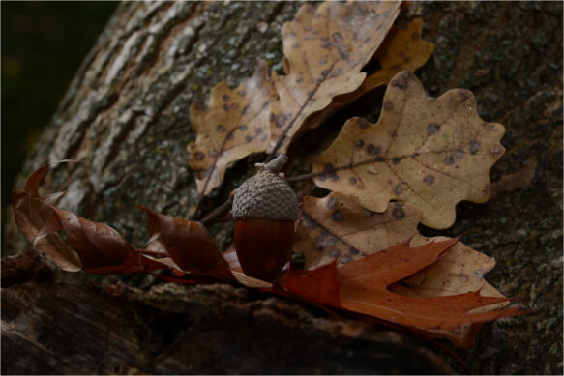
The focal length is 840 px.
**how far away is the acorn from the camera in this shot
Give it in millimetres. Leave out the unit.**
224

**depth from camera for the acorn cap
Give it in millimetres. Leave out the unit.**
225

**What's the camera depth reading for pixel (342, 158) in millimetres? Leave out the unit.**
264

